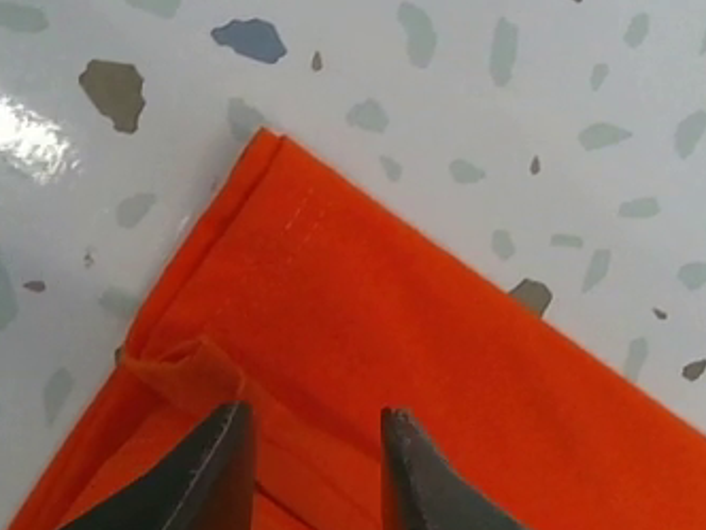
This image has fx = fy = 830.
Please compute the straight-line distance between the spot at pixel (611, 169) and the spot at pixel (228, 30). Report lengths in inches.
4.8 inches
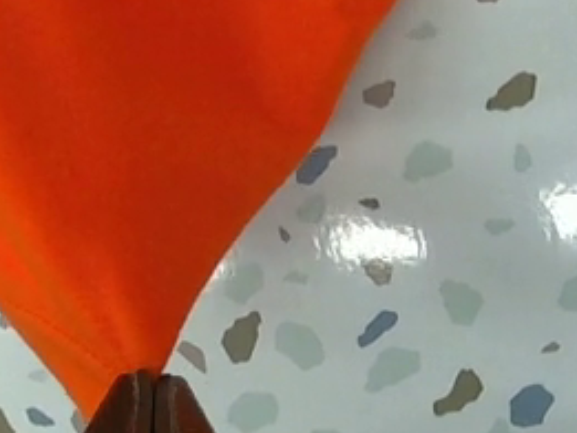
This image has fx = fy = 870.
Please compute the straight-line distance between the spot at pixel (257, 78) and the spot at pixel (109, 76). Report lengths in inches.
1.6 inches
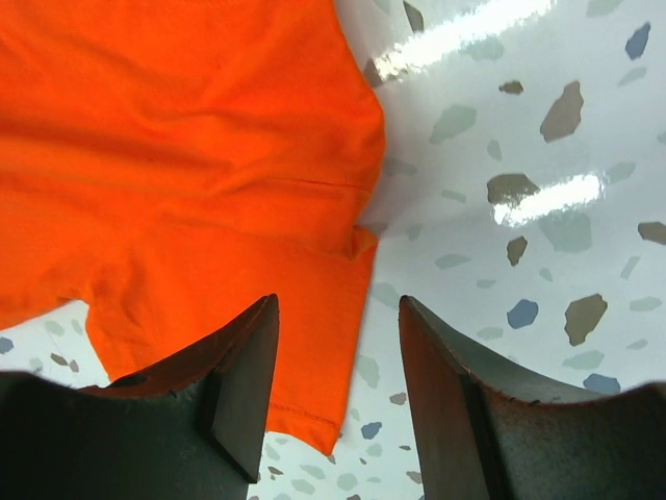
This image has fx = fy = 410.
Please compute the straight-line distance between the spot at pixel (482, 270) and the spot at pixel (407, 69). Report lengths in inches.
3.6 inches
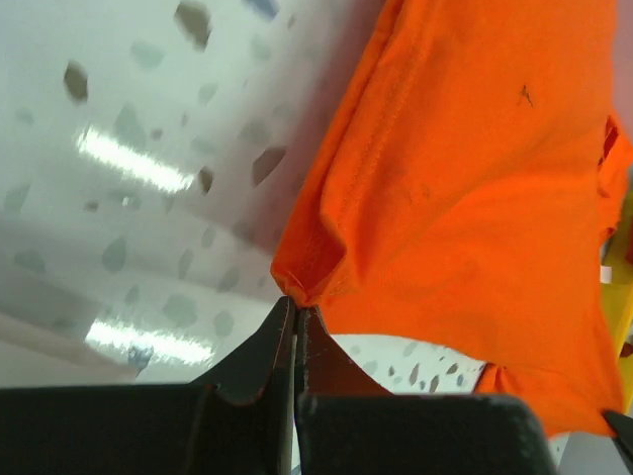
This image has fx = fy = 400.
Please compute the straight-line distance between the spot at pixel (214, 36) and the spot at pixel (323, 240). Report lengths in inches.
4.9 inches
